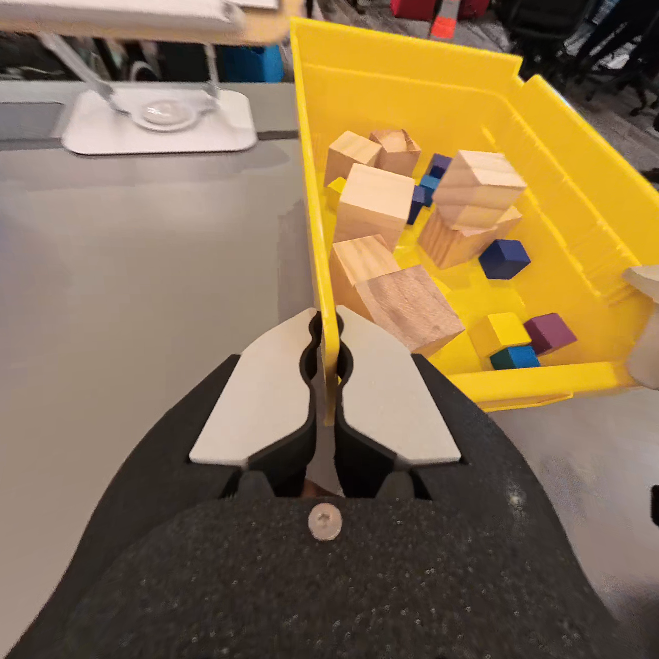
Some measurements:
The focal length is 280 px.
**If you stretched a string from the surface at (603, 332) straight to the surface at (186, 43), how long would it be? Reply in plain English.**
164.3 cm or so.

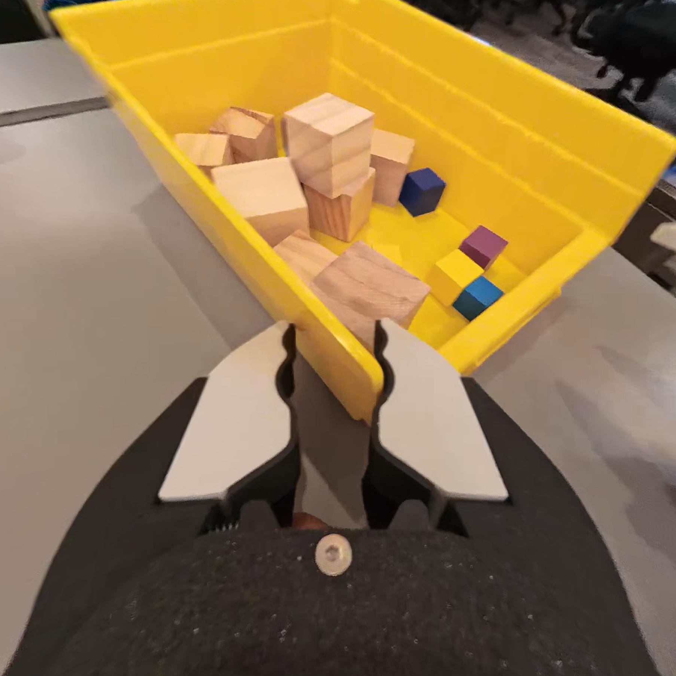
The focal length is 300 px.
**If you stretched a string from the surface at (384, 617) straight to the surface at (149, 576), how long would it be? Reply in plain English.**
3.6 cm or so.

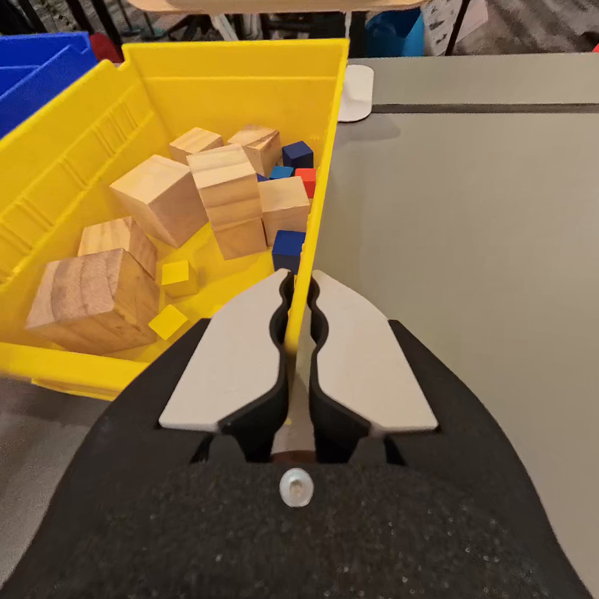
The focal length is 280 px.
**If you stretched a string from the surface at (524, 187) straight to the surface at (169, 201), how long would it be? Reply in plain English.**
33.3 cm or so.

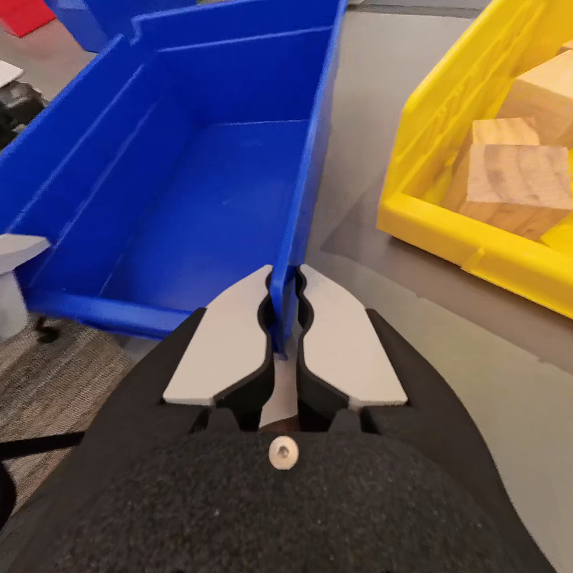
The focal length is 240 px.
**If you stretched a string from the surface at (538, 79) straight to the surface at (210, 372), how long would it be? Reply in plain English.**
29.1 cm or so.

